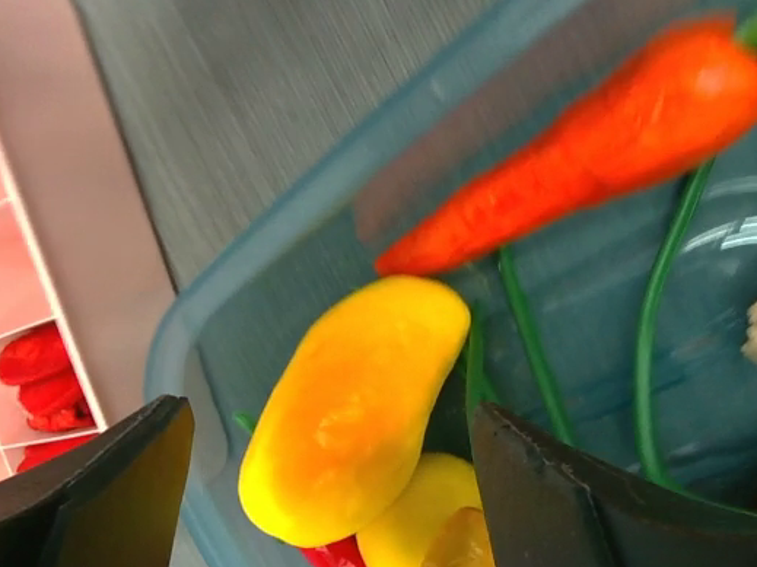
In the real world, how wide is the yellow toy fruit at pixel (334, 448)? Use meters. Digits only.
0.058

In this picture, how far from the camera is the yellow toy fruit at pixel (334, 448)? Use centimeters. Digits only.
20.3

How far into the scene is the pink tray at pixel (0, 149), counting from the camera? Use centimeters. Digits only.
23.8

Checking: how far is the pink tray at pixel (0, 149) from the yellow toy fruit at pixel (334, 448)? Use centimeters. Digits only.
18.8

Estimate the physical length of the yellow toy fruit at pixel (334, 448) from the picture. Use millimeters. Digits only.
112

